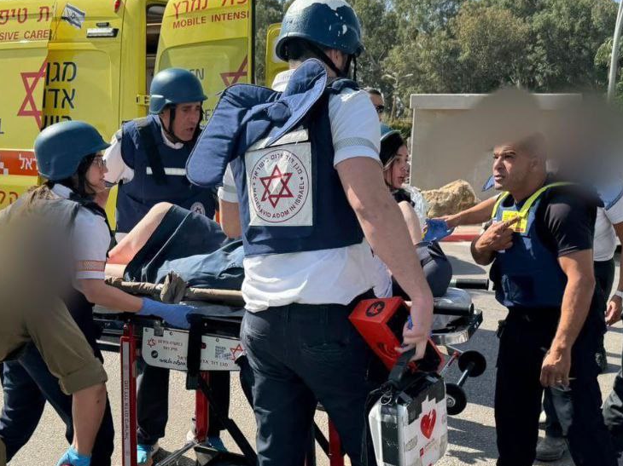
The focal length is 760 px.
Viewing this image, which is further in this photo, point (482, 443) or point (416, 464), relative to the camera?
point (482, 443)

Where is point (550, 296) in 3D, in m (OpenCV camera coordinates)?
(1.00, 0.27, 3.21)

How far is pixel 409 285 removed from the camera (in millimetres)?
2258

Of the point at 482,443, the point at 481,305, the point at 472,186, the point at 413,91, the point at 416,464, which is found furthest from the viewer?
the point at 413,91

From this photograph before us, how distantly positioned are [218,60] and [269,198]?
158 inches

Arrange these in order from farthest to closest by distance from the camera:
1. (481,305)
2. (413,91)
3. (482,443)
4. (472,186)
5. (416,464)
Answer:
(413,91) > (472,186) > (481,305) > (482,443) > (416,464)

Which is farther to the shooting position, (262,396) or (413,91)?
(413,91)

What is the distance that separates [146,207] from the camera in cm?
429

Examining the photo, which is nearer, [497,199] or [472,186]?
[497,199]

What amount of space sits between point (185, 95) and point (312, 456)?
6.89 feet

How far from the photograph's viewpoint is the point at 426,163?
15.1 meters

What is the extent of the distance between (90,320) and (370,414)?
132 cm

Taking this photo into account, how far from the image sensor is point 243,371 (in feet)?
9.62

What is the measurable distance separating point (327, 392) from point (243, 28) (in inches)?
168

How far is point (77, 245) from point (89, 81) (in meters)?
4.24

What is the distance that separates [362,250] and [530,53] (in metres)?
3.82

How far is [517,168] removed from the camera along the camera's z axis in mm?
3198

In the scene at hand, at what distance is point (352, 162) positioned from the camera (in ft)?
7.39

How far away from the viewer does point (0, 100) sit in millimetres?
6905

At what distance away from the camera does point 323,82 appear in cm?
233

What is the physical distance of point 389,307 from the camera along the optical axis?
2328 millimetres

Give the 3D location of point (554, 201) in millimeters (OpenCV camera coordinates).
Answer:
(993, -128, 3138)

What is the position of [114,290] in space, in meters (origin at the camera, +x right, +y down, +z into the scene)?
(-0.73, 0.21, 2.80)
